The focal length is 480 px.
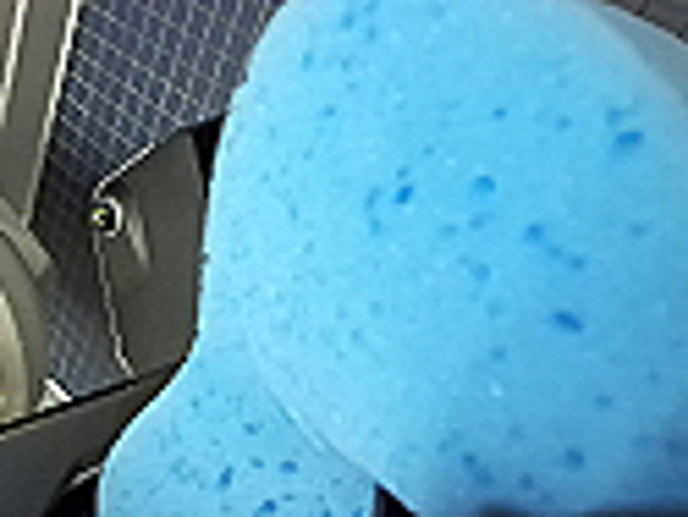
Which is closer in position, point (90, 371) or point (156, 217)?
point (156, 217)

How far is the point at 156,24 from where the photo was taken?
93.9cm

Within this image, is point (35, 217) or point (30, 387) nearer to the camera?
point (30, 387)

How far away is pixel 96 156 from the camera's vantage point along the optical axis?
1091mm

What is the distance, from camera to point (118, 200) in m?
0.653

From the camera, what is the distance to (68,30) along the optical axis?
104.2 centimetres

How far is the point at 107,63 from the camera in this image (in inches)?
40.23

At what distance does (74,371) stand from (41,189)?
0.484 metres

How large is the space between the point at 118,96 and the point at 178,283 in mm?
618

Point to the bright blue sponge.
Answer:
(487,261)

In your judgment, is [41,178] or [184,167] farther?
[41,178]

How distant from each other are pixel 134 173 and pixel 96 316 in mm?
705

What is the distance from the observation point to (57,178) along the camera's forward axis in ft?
3.829

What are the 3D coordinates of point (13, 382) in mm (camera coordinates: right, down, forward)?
(-440, 165, 635)

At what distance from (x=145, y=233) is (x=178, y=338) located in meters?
0.145

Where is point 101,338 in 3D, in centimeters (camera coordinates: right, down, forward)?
(-60.4, 19.9, 119.5)

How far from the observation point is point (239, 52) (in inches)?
33.71

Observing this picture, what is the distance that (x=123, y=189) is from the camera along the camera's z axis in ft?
2.126
